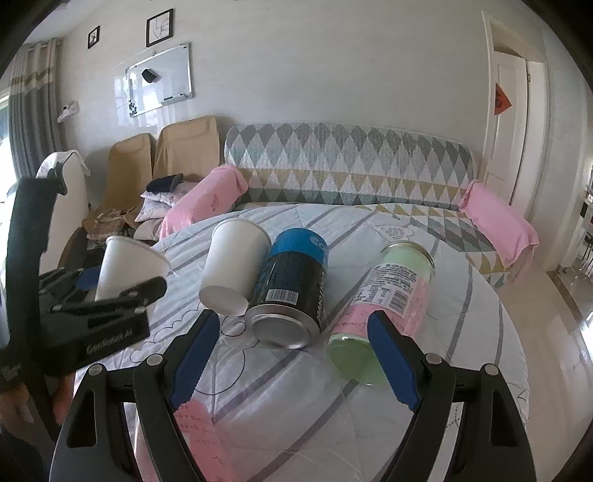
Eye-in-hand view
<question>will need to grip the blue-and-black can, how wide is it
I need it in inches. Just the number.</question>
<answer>2.3</answer>
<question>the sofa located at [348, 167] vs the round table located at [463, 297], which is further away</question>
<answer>sofa</answer>
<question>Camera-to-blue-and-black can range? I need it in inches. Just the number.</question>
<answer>7.1</answer>
